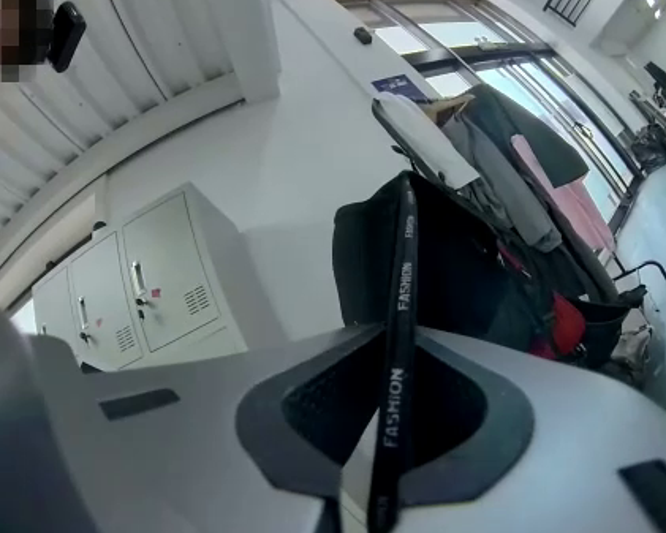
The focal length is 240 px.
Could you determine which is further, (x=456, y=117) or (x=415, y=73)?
(x=415, y=73)

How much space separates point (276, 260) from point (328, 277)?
259 mm

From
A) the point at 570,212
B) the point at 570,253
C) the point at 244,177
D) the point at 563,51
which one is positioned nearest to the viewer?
the point at 570,253

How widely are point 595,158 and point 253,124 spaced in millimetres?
3437

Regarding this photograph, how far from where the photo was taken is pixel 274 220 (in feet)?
3.93

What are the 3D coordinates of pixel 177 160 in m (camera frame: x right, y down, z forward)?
(-0.978, -0.585, 1.312)

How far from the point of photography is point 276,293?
3.690ft

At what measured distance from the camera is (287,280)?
1.14m

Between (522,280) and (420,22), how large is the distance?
3948 mm

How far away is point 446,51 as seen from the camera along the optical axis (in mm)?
1736

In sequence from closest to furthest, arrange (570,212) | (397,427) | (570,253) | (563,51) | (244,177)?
1. (397,427)
2. (570,253)
3. (570,212)
4. (244,177)
5. (563,51)

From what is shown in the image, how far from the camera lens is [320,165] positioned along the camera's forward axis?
1.24 meters

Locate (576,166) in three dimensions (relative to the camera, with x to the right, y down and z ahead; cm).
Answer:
(71.8, -26.8, 43.3)

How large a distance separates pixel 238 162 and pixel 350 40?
1443mm

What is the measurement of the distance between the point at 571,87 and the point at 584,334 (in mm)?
4027

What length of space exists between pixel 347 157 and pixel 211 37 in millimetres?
1154

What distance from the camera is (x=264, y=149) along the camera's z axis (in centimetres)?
128.5

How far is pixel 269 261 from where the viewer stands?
1.16 m

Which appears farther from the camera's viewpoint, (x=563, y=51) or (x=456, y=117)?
(x=563, y=51)

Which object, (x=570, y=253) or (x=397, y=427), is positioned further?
(x=570, y=253)

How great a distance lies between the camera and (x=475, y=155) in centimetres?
62.2

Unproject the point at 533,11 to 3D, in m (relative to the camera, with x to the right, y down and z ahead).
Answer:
(3.444, -4.605, 1.751)

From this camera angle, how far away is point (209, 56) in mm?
1133
